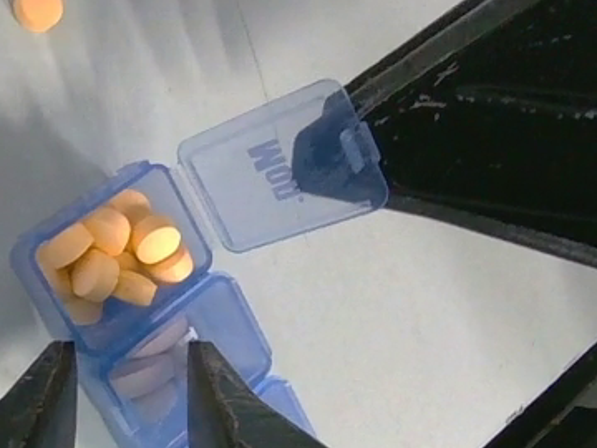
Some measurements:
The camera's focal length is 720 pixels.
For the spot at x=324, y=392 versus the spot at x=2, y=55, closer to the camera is the spot at x=2, y=55.
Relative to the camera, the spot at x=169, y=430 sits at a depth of 5.7 in.
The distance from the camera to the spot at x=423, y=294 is 9.6 in.
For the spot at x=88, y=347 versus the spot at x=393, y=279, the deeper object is the spot at x=393, y=279.
